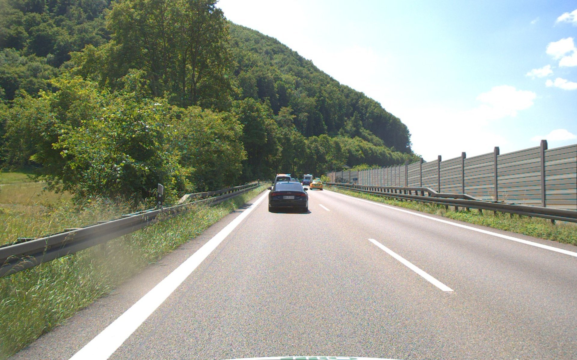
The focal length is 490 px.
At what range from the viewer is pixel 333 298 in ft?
20.5

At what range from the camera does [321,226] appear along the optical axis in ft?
52.3

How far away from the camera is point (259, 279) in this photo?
7474 millimetres

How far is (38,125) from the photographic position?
17.5 m

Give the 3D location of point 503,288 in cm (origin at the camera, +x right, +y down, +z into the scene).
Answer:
(304, 153, 700)

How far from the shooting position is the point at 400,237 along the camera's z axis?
13.3 metres

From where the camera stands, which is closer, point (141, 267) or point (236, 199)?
point (141, 267)

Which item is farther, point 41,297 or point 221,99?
point 221,99

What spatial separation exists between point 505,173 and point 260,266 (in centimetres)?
1628

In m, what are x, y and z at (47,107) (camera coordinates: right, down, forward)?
(-9.31, -2.51, 18.40)

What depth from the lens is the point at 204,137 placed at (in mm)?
23032

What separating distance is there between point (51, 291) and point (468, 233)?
11.8 m

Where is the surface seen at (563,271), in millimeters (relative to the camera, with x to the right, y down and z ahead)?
(4590, 1529, 8248)

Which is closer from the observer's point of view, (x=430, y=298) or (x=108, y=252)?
(x=430, y=298)

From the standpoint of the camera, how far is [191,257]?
366 inches

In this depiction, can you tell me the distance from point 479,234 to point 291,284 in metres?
8.95

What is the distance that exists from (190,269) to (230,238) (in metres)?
4.19

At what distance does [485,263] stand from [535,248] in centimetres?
279

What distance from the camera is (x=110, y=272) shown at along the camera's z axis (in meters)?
6.42

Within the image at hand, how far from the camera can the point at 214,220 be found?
16.5 meters

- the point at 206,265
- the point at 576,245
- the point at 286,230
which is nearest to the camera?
the point at 206,265

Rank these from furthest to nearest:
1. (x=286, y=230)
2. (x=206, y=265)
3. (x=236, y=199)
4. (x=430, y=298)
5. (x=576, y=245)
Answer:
(x=236, y=199) > (x=286, y=230) > (x=576, y=245) > (x=206, y=265) > (x=430, y=298)

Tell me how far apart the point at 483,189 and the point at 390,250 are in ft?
47.7
